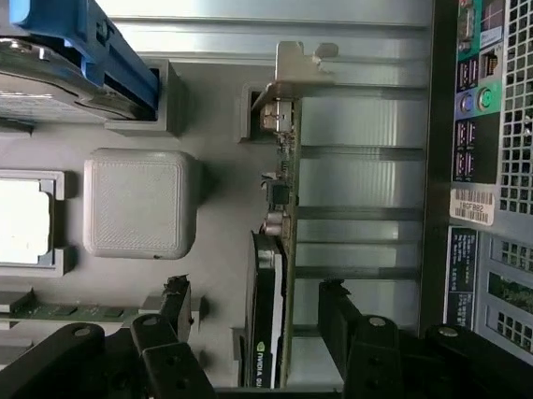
(1) Would the processor appear on the right or left if this photo were shown unmirrored?
Solution: Left.
(2) Seen from the camera, is the motion left or right when the hand shifts sideways from where the processor is to where the gpu is?
Solution: Right.
(3) Would the blue caddy take up less of the picture if it were relocated to the gpu's position?
Solution: Yes.
(4) Would a line sliding down from the top of the photo reach the processor before the blue caddy?
Solution: No.
(5) If you cropped inward from the left edge of this photo, which would be cut off first, the blue caddy or the gpu?
Solution: The blue caddy.
